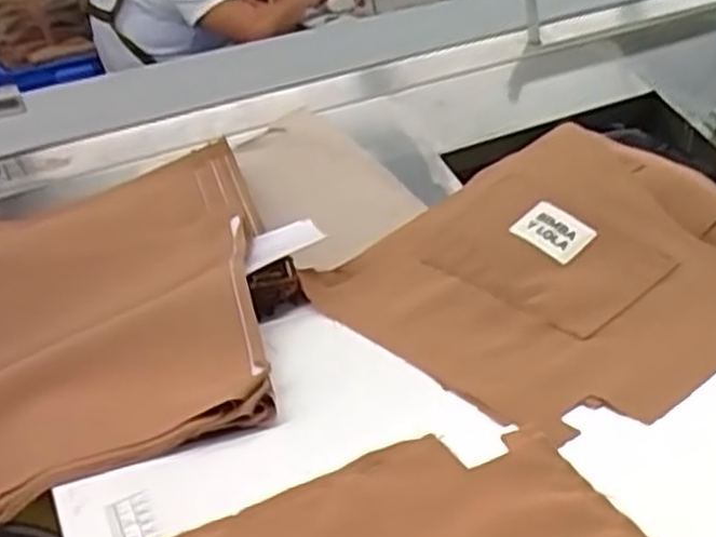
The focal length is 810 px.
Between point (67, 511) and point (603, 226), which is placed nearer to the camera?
point (67, 511)

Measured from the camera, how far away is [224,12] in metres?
1.940

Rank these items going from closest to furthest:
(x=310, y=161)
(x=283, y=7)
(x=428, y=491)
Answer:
1. (x=428, y=491)
2. (x=310, y=161)
3. (x=283, y=7)

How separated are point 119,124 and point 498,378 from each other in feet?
2.198

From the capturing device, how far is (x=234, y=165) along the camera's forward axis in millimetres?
920

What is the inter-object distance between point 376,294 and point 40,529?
409mm

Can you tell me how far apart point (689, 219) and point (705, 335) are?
0.145 m

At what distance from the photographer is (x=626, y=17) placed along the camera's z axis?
1.244 metres

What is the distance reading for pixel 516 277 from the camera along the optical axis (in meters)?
0.599

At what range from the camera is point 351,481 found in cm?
46.0

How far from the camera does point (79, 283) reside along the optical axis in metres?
0.795

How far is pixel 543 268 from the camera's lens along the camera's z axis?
601 mm

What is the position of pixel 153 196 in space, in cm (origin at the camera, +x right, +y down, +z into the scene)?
(-20.3, -7.0, 89.2)

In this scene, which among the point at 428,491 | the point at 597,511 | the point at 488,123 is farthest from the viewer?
the point at 488,123

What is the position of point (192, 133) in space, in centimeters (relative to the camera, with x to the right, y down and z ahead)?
(-18.4, -15.1, 101.0)

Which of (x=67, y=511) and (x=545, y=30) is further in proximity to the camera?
(x=545, y=30)

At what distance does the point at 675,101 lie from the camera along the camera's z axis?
1115 mm

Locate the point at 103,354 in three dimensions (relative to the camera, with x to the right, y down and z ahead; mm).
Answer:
(-185, 67, 632)

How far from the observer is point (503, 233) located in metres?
0.635

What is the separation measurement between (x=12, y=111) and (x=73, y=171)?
0.305ft

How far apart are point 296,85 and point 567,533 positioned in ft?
2.633

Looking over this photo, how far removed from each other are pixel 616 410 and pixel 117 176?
0.682 metres

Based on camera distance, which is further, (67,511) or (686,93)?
(686,93)
